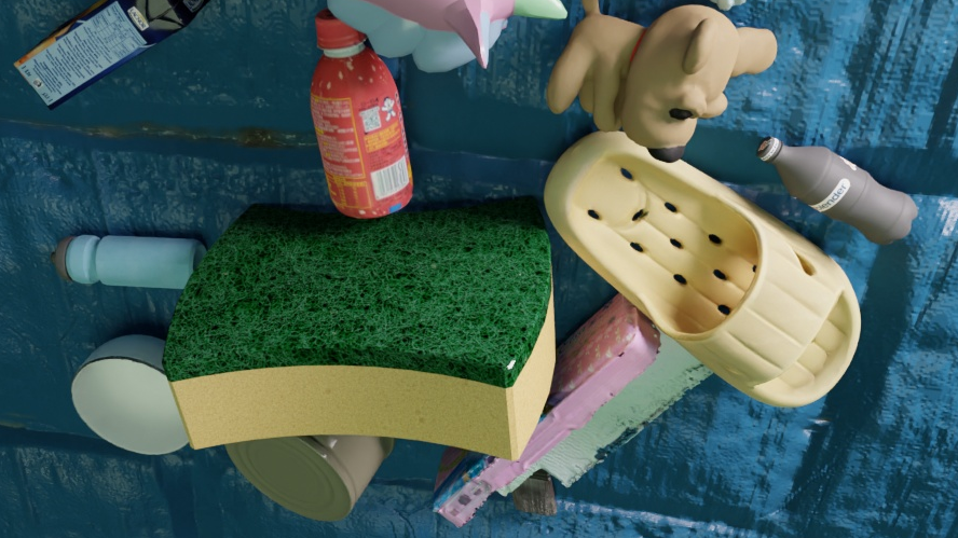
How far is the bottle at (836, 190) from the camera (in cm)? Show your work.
Endpoints: (759, 145), (910, 230)
Actual span ≈ 11.3 cm
Span in the image = sqrt((910 - 759)^2 + (230 - 145)^2) = 173 px
Focal length ≈ 990 px
Depth = focal length * actual span / span in the image = 990 * 11.3 / 173 = 64.7 cm
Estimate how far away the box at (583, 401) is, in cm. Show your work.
Endpoints: (436, 513), (663, 336)
Actual span ≈ 22.5 cm
Span in the image = sqrt((663 - 436)^2 + (513 - 336)^2) = 288 px
Depth = focal length * actual span / span in the image = 990 * 22.5 / 288 = 77.3 cm
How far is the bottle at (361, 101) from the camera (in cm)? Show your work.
Endpoints: (326, 9), (365, 218)
Actual span ≈ 14.3 cm
Span in the image = sqrt((365 - 326)^2 + (218 - 9)^2) = 213 px
Depth = focal length * actual span / span in the image = 990 * 14.3 / 213 = 66.5 cm
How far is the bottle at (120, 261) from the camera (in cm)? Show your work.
Endpoints: (53, 257), (197, 264)
Actual span ≈ 11.6 cm
Span in the image = sqrt((197 - 53)^2 + (264 - 257)^2) = 144 px
Depth = focal length * actual span / span in the image = 990 * 11.6 / 144 = 79.8 cm
